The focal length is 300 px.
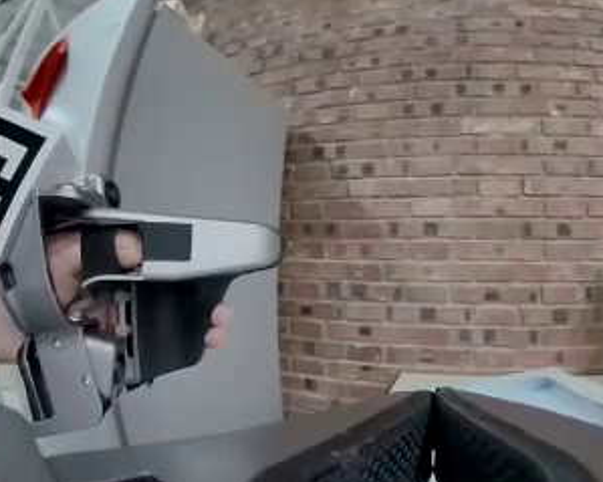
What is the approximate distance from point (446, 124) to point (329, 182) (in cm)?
40.0

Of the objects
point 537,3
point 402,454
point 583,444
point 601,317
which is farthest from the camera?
point 537,3

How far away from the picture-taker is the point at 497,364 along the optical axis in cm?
68.2

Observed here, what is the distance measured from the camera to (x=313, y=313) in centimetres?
96.7

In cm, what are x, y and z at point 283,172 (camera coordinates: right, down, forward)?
(-6.5, -22.5, 104.5)

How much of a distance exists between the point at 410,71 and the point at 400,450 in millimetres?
1017

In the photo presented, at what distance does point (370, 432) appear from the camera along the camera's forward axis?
2.99 inches

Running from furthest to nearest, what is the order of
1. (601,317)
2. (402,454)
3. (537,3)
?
(537,3) > (601,317) > (402,454)

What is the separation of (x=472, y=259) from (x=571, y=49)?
2.496ft

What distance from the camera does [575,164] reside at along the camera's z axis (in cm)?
58.7

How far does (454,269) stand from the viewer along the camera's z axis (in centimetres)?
75.4

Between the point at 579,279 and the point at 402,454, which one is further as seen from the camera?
the point at 579,279

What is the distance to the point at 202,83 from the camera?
67.4 centimetres

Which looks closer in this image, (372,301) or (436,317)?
(436,317)

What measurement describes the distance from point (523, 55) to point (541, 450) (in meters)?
1.060

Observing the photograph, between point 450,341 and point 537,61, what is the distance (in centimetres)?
90.5

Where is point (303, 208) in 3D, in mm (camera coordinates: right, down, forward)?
(4, -101, 998)

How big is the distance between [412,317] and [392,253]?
195mm

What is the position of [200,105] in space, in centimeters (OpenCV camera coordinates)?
(-23.4, -28.7, 68.0)

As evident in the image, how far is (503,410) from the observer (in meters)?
0.076

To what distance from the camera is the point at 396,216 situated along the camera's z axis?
2.770 feet

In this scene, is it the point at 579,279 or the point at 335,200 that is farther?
the point at 335,200

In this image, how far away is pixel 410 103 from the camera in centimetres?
84.1
